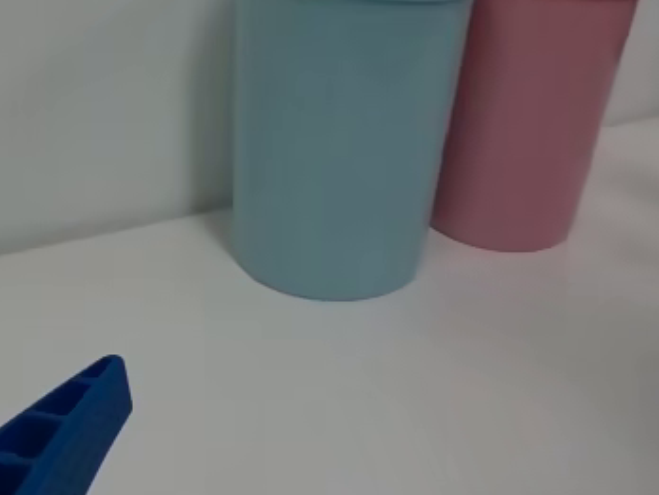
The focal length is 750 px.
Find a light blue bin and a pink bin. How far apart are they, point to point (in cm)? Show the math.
Light blue bin: pixel (345, 88), depth ≈ 44.5 cm
Pink bin: pixel (540, 57), depth ≈ 53.3 cm
Gap across the image ≈ 13.5 cm
Depth gap = 53.3 − 44.5 = 8.8 cm
Straight-line distance = √(gap across the image² + depth gap²) = √(13.5² + 8.8²) = 16.1 cm
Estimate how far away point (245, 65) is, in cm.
47.4
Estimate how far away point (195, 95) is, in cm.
56.5
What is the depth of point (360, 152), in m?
0.47
